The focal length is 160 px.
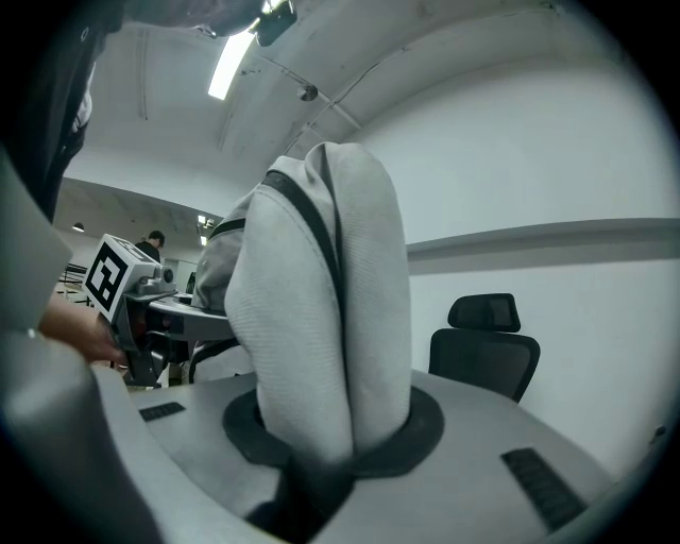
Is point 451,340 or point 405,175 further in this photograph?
point 405,175

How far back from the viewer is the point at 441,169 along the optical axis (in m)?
0.76

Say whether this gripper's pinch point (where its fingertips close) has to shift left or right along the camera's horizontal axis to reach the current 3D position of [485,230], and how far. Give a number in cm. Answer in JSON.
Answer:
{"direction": "right", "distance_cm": 66.1}

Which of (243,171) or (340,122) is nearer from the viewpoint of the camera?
(340,122)

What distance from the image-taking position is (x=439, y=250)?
0.86 meters

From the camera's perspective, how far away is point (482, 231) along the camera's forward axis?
57.4cm

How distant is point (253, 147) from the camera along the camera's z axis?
1.78 meters

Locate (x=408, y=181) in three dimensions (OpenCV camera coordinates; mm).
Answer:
(446, -595, 921)

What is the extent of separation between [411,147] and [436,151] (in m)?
0.22

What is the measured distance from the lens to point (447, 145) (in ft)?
2.42

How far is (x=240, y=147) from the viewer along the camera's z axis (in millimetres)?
1745

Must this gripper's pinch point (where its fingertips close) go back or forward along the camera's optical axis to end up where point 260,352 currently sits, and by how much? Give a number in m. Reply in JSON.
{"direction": "back", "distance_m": 0.059}

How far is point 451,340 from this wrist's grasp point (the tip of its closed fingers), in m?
0.85

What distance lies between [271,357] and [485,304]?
2.935ft

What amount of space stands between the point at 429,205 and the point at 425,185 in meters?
0.15

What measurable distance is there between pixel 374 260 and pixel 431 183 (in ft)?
3.44

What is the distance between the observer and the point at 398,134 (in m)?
1.04

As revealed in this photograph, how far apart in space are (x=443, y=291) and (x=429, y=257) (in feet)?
0.73

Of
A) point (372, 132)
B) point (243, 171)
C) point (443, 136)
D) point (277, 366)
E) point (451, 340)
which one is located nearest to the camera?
point (277, 366)

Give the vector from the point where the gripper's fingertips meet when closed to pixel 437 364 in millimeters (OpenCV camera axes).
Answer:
(504, 423, 575)

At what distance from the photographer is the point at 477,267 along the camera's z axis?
2.258 ft

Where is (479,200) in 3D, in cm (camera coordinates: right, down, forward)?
(67.5, -34.8, 59.3)

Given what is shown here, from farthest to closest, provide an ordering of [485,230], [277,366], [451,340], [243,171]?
[243,171] → [451,340] → [485,230] → [277,366]

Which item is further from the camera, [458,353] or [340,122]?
[340,122]

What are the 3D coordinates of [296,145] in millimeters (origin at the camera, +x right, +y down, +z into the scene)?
(-551, -1624, 1699)

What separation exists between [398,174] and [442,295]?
850 mm

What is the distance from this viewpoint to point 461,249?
2.513ft
